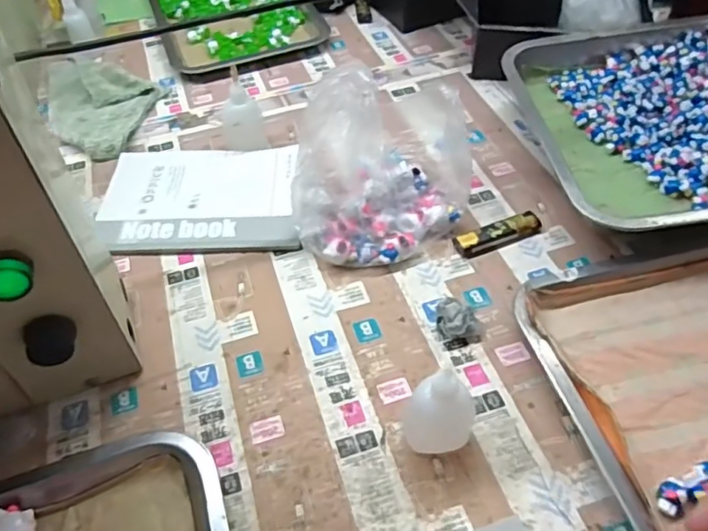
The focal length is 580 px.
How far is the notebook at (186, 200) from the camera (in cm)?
56.7
